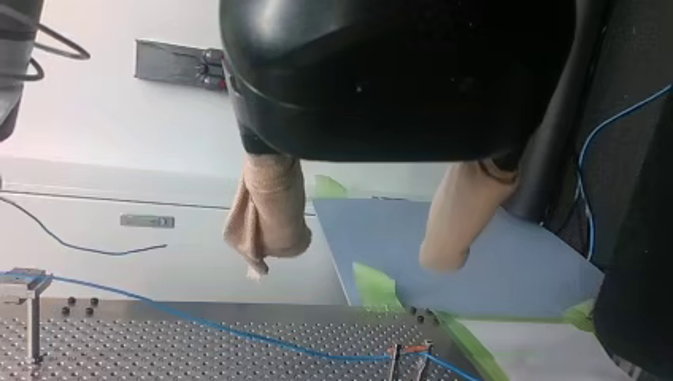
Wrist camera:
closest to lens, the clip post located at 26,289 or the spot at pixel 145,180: The clip post located at 26,289
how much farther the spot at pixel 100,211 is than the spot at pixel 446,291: 14.8 centimeters
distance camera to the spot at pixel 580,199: 122.7 centimeters
